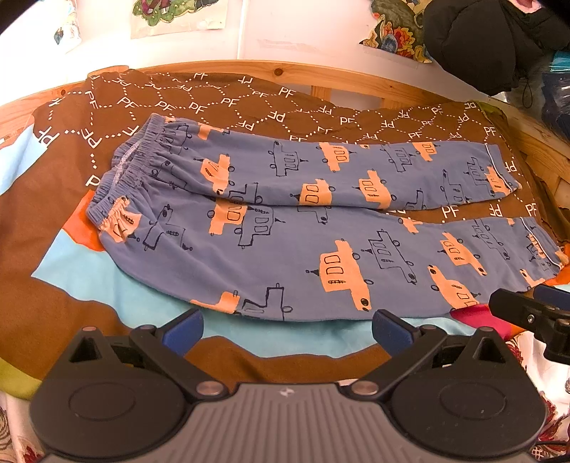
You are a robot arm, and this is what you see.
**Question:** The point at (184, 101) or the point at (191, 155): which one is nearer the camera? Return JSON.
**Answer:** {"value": "point at (191, 155)"}

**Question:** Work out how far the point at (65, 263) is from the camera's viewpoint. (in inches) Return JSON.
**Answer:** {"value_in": 6.1}

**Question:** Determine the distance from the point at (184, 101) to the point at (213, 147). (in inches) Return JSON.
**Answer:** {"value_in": 5.7}

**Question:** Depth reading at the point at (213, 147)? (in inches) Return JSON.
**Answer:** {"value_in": 13.7}

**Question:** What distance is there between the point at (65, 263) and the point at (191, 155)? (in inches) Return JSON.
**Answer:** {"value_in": 8.2}

